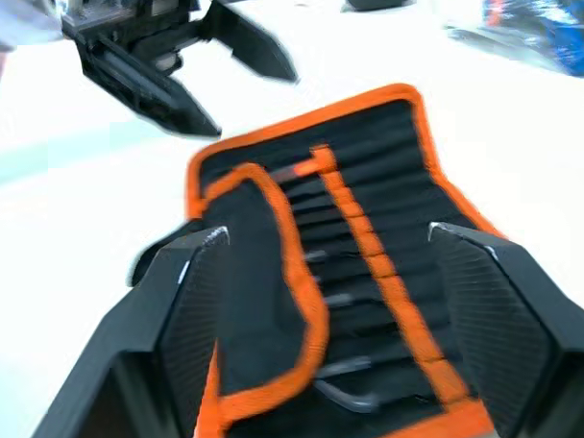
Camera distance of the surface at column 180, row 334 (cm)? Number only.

6.5

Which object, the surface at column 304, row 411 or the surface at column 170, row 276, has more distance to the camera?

surface at column 304, row 411

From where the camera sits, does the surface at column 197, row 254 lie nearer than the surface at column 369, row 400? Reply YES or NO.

YES

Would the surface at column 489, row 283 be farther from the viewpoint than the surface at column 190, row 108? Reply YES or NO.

NO

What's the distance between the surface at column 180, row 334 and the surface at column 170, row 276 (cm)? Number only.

1.1

